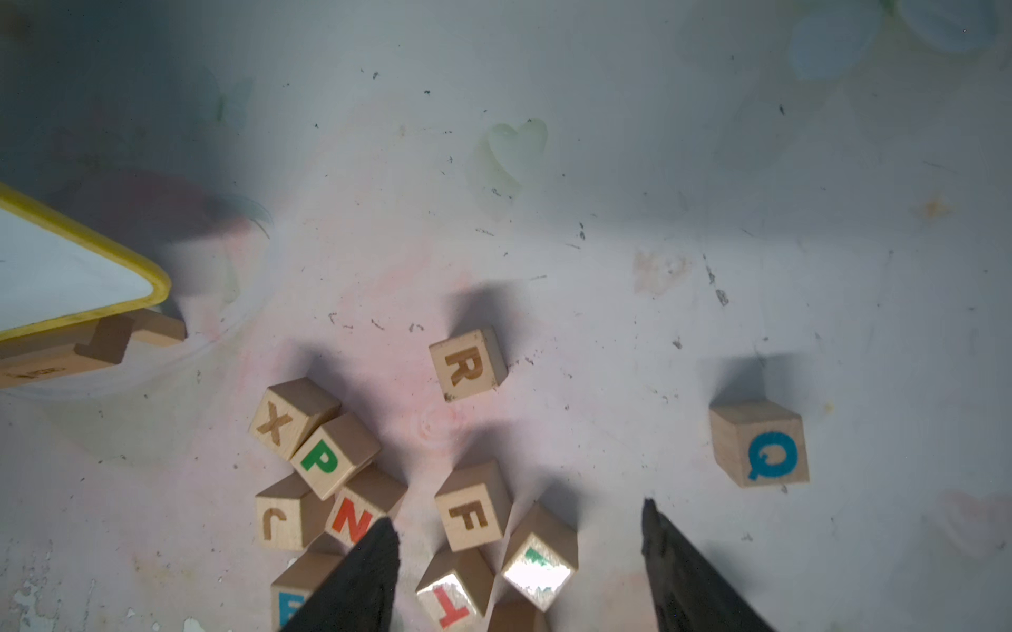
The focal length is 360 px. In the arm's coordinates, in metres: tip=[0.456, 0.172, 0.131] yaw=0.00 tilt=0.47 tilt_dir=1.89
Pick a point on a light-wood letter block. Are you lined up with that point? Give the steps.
Light-wood letter block: pixel (293, 514)
Spot straight below the gripper: (545, 416)
Error right in the image: about -0.143 m
Error up in the image: about -0.052 m
Image right, in the arm's axes = (cos(yaw), sin(yaw)) = (cos(0.00), sin(0.00)) = (1.000, 0.000)
Image up, in the arm's axes = (-sin(yaw), cos(yaw)) = (0.000, 1.000)
Move = error right * image right + error up * image up = -0.143 * (1.000, 0.000) + (-0.052) * (0.000, 1.000) = (-0.143, -0.052) m
Target = tip + move = (0.456, 0.172) + (-0.143, -0.052) = (0.313, 0.120) m
Distance to move = sqrt((-0.143)^2 + (-0.052)^2) = 0.152 m
Lined up (within 0.02 m)? 0.152 >= 0.02, so no
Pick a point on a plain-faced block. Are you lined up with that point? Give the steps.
Plain-faced block: pixel (297, 404)
Spot straight below the gripper: (545, 416)
Error right in the image: about -0.139 m
Error up in the image: about 0.007 m
Image right, in the arm's axes = (cos(yaw), sin(yaw)) = (cos(0.00), sin(0.00)) = (1.000, 0.000)
Image up, in the arm's axes = (-sin(yaw), cos(yaw)) = (0.000, 1.000)
Move = error right * image right + error up * image up = -0.139 * (1.000, 0.000) + 0.007 * (0.000, 1.000) = (-0.139, 0.007) m
Target = tip + move = (0.456, 0.172) + (-0.139, 0.007) = (0.317, 0.179) m
Distance to move = sqrt((-0.139)^2 + 0.007^2) = 0.139 m
Lined up (within 0.02 m)? 0.139 >= 0.02, so no
